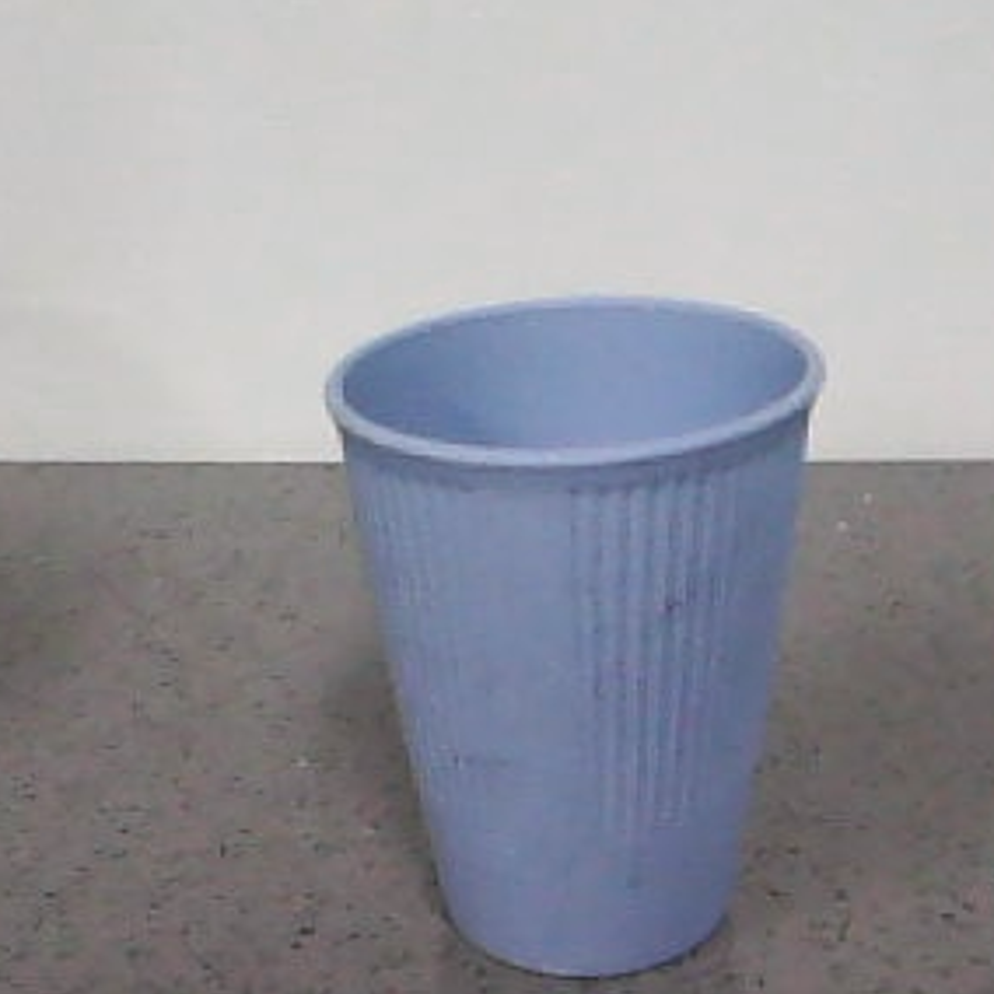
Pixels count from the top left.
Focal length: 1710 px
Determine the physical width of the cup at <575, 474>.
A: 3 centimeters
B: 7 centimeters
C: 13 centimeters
B
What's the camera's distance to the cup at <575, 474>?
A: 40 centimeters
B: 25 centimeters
B
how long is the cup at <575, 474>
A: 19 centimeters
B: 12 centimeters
B
